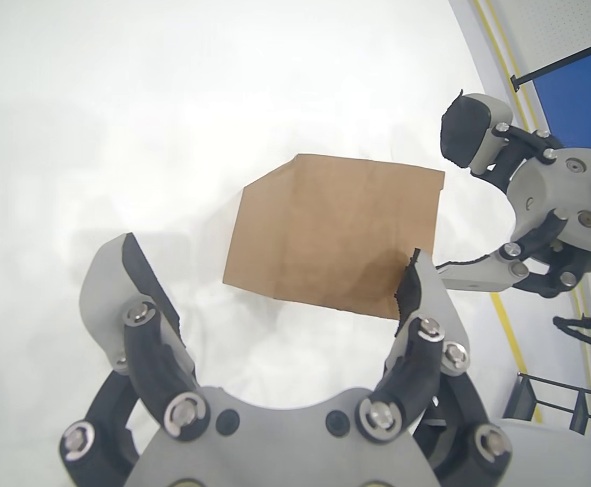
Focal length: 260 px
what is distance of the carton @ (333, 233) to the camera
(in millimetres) 122 millimetres
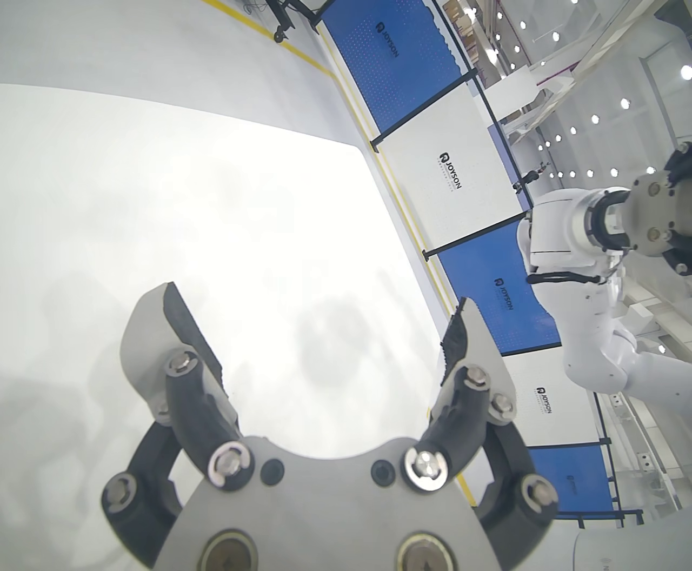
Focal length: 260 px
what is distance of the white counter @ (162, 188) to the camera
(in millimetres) 216 millimetres
